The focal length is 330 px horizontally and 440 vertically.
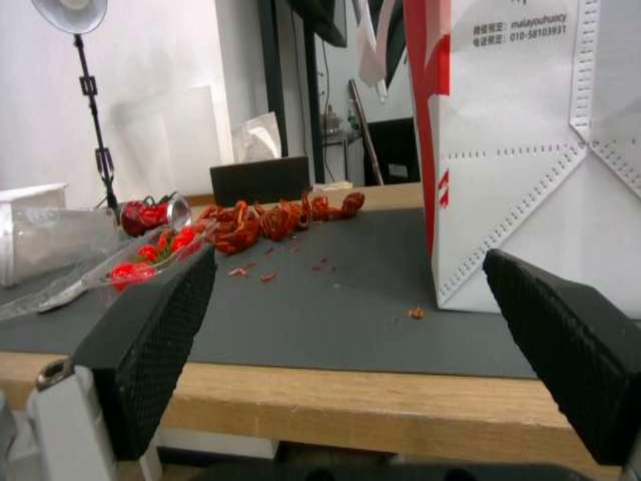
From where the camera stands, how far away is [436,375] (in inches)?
8.07

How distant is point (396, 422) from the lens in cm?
18.4

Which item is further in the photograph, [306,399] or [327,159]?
[327,159]

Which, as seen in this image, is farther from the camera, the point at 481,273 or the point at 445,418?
the point at 481,273

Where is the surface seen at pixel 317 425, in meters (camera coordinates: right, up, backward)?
(-0.003, -0.084, -0.198)

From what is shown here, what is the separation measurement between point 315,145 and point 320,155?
0.239 ft

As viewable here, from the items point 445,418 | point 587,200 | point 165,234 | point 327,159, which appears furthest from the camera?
point 327,159

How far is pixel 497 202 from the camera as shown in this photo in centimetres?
24.1

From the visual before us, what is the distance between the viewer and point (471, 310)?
26.1 centimetres

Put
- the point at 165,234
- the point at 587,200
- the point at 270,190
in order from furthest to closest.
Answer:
the point at 270,190 > the point at 165,234 > the point at 587,200

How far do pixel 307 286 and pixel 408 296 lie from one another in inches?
4.22

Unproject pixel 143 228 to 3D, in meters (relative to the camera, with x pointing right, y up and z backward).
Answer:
(-0.332, 0.019, -0.600)

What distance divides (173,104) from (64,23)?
26.6cm

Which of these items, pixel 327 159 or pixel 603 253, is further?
pixel 327 159

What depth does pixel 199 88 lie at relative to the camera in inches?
32.82

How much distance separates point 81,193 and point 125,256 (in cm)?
82.2

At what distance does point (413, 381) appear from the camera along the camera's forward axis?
205 millimetres

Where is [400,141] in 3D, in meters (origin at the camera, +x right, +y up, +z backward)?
(0.683, 0.649, -2.796)

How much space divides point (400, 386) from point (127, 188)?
1.053 metres

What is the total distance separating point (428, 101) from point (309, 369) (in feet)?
0.606

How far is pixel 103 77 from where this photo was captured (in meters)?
0.942

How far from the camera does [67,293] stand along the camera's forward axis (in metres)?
0.384

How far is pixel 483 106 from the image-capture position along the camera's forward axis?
0.762ft
